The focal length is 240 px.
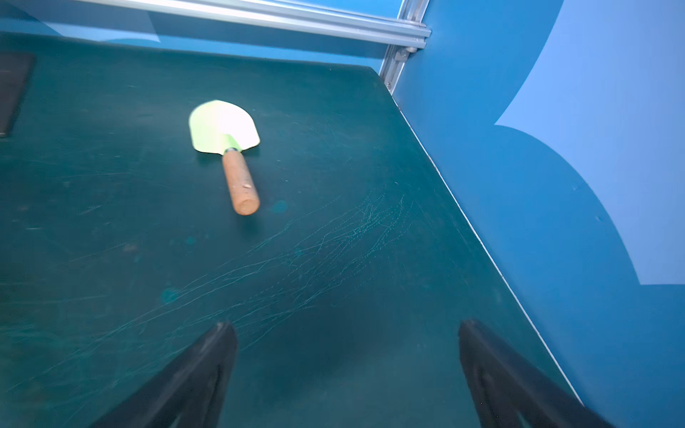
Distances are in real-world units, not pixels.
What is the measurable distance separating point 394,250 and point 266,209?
0.15 m

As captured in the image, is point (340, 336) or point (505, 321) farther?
point (505, 321)

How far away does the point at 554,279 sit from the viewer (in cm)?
27.0

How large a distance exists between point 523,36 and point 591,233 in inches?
8.69

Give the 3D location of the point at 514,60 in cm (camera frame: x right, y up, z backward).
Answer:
(21.3, 16.9, -29.3)

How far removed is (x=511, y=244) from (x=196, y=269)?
36.7cm

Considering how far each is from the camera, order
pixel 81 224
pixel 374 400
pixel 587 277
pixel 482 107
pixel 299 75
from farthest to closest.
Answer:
pixel 299 75, pixel 482 107, pixel 587 277, pixel 81 224, pixel 374 400

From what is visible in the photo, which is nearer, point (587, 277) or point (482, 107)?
point (587, 277)

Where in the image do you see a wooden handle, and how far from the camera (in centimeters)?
(240, 183), 25.3 centimeters

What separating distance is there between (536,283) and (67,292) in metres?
0.46

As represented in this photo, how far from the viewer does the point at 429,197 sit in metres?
0.35

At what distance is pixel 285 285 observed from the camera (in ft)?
0.76

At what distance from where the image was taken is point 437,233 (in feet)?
1.04

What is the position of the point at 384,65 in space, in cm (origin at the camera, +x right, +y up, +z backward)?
(9.7, 29.3, -52.8)

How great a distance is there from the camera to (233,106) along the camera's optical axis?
0.35m

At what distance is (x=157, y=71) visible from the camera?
36.7 cm

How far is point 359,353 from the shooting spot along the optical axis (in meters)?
0.21

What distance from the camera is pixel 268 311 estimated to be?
213mm
